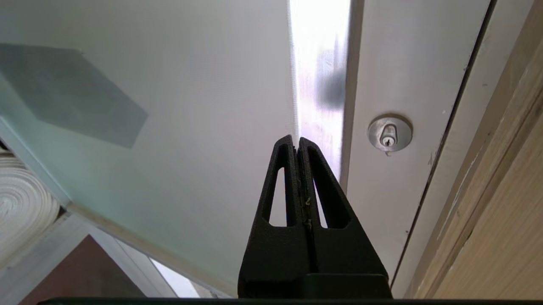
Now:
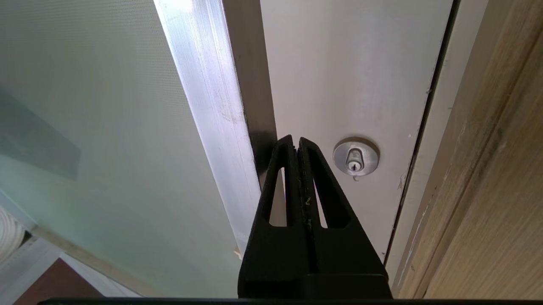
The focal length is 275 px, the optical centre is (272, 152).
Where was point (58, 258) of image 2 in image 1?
[88, 235]
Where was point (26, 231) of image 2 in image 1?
[61, 206]
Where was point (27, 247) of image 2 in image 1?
[62, 222]
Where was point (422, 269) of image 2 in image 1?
[468, 213]
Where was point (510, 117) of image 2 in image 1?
out of view
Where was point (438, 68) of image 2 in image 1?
[476, 46]
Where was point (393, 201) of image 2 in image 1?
[422, 177]
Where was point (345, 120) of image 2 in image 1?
[382, 97]
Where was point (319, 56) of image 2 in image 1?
[363, 36]
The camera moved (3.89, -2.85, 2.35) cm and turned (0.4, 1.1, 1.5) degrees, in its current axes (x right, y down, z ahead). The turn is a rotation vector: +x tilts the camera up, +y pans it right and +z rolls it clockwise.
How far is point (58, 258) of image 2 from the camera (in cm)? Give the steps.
In image 1: (88, 235)
Lens distortion: small
Without the rotation = (88, 235) rotated by (-0.4, -1.1, -1.5) degrees = (82, 243)
Parallax in x = 82 − 58 = 24 px
Pixels from centre = 82 − 272 = -190 px
Depth = (focal length × move right − pixels from centre × move ahead) / parallax = (275 × 3.89 − (-190) × 2.35) / 24 = (1069.75 − (-446.5)) / 24 = 1516.25 / 24 = 63.2 cm
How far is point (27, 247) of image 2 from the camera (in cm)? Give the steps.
In image 1: (62, 222)
Lens distortion: small
Without the rotation = (62, 222) rotated by (-0.4, -1.1, -1.5) degrees = (55, 231)
Parallax in x = 55 − 27 = 28 px
Pixels from centre = 55 − 272 = -217 px
Depth = (focal length × move right − pixels from centre × move ahead) / parallax = (275 × 3.89 − (-217) × 2.35) / 28 = (1069.75 − (-509.95)) / 28 = 1579.7 / 28 = 56.4 cm
